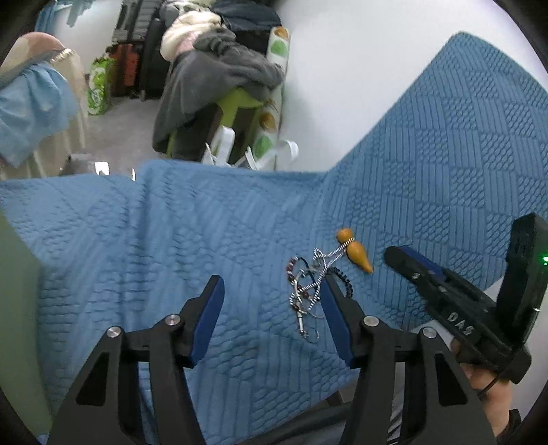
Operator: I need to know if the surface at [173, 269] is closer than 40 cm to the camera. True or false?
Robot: true
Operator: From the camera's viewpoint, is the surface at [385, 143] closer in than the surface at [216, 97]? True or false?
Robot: true
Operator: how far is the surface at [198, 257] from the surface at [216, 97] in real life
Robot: approx. 50.6 cm
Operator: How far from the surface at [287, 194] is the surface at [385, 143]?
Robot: approx. 20.1 cm
